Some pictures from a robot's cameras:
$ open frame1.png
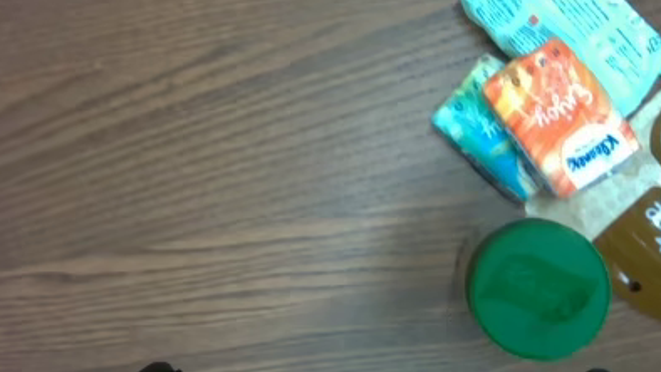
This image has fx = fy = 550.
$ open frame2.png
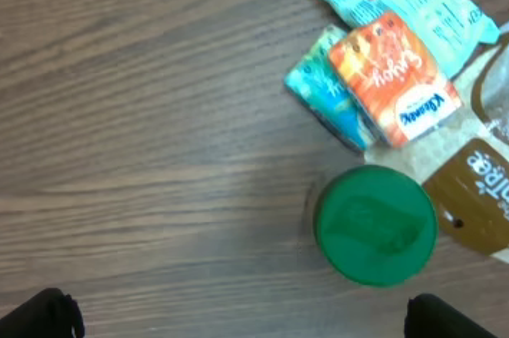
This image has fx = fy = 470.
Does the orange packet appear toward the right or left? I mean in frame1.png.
right
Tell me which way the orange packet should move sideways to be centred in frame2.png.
left
